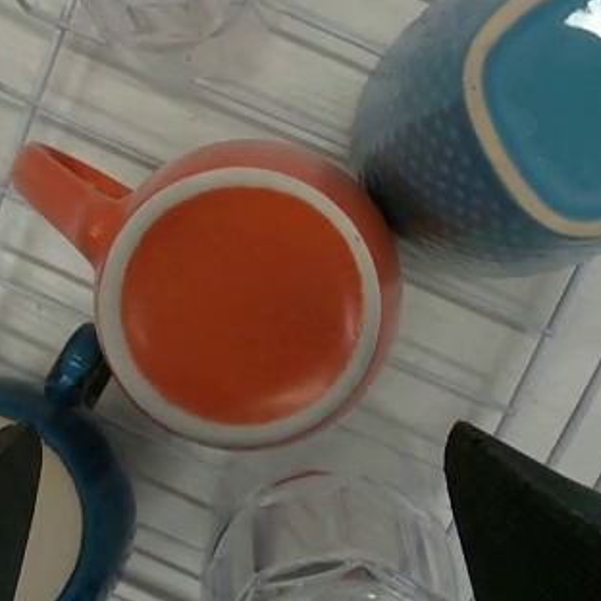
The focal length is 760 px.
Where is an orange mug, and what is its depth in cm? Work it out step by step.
Position in the image: (249, 266)
Edges: (206, 147), (211, 446)
Size in the image = √((211 − 206)² + (446 − 147)²) = 299 px
Actual size ≈ 6.2 cm
Depth = focal length × actual size ÷ size in the image = 760 × 6.2 ÷ 299 = 15.8 cm
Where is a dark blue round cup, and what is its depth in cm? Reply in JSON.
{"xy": [78, 380], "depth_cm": 23.0}
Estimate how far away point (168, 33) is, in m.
0.208
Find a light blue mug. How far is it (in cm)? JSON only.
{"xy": [569, 93], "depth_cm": 13.9}
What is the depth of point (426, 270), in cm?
27.0
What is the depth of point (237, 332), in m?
0.151
